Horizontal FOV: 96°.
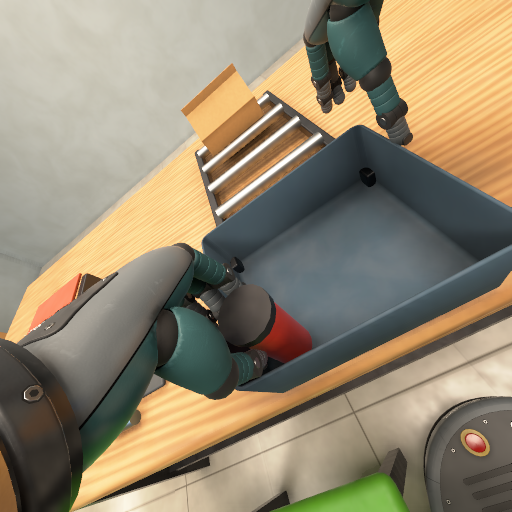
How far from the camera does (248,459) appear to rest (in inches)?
36.06

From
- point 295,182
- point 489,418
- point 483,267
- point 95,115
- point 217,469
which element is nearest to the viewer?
point 483,267

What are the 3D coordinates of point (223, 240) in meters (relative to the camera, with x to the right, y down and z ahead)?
(-0.042, -0.020, 0.299)

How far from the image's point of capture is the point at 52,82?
7.369ft

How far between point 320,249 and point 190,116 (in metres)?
0.38

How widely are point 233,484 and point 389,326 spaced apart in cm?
113.6

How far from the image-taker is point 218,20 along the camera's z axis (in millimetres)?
2284

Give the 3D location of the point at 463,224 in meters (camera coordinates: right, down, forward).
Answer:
(0.166, -0.025, 0.184)

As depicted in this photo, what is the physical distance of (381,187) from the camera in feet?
0.91

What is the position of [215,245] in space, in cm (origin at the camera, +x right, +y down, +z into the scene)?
(-5.3, -1.4, 30.1)

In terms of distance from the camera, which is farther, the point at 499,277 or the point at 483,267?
the point at 499,277

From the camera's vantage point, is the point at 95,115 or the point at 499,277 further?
the point at 95,115

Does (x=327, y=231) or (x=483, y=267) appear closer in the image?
(x=483, y=267)

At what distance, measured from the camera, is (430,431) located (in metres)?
0.64

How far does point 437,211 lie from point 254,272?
0.687 feet

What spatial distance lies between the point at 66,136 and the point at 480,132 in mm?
3528

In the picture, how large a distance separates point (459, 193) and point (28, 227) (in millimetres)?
4435

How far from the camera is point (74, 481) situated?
54mm

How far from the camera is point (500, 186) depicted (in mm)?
217

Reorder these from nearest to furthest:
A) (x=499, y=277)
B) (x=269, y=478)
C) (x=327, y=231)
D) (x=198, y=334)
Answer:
(x=198, y=334)
(x=499, y=277)
(x=327, y=231)
(x=269, y=478)

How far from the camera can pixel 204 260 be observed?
5.92 inches

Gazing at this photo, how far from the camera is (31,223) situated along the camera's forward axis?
3123mm

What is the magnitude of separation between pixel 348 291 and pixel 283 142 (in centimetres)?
32.1
